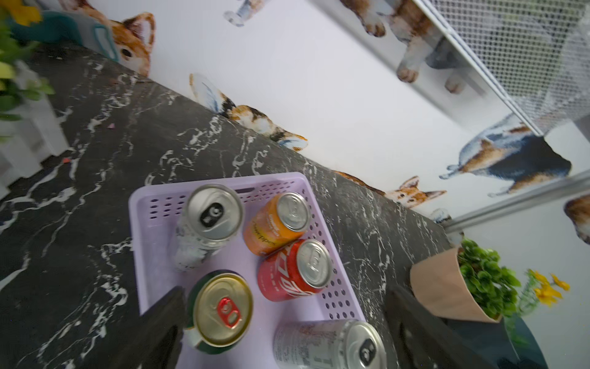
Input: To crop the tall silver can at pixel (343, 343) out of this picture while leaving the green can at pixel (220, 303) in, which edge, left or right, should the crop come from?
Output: right
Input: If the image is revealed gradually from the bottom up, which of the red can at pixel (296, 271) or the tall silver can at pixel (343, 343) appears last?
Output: the red can
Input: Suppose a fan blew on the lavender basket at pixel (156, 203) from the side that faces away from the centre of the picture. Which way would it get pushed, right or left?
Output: right
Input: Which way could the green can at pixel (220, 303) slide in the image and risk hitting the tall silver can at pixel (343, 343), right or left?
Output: right
